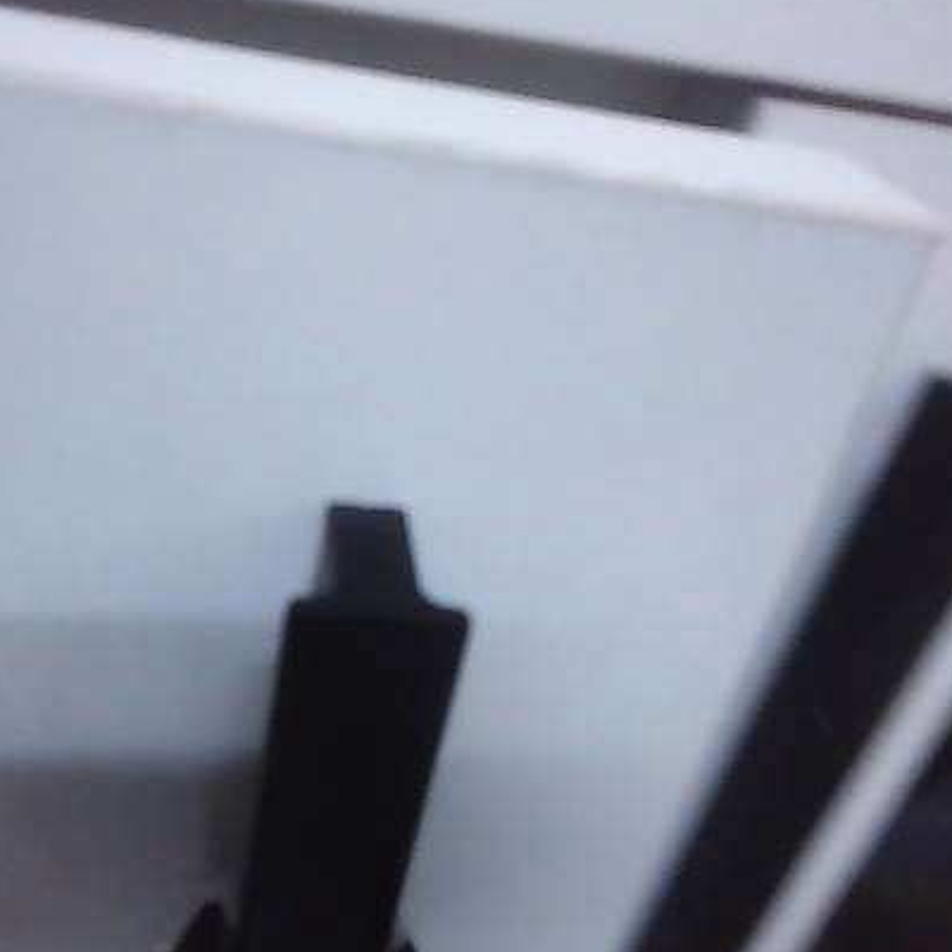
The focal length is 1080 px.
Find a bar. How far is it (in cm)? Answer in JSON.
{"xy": [358, 734], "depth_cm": 7.8}
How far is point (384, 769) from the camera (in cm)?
7.9
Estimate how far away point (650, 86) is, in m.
0.104
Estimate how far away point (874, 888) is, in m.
0.196
